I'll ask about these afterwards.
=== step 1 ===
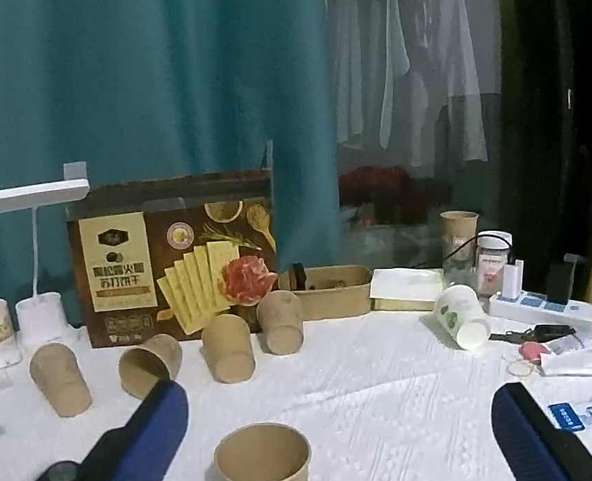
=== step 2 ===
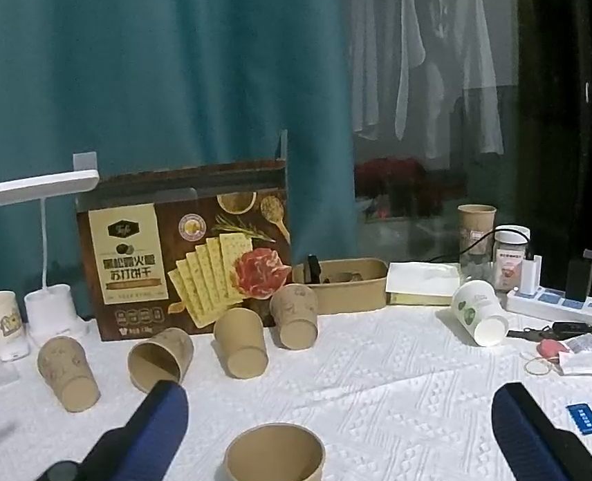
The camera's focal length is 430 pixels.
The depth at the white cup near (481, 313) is 54.2 centimeters.
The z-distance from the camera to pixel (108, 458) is 7.6 centimeters.
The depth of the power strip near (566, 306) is 57.1 centimeters.
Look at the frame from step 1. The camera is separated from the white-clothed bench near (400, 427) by 42.5 centimeters.
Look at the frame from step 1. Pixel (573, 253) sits 105.4 centimeters from the camera.
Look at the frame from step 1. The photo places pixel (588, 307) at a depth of 57.6 centimeters.
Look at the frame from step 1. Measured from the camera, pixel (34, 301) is 66.0 centimeters away.
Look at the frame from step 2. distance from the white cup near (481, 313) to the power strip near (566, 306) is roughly 17.6 centimeters
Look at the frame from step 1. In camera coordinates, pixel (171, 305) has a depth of 66.3 centimeters.
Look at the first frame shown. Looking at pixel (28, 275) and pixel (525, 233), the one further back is pixel (525, 233).
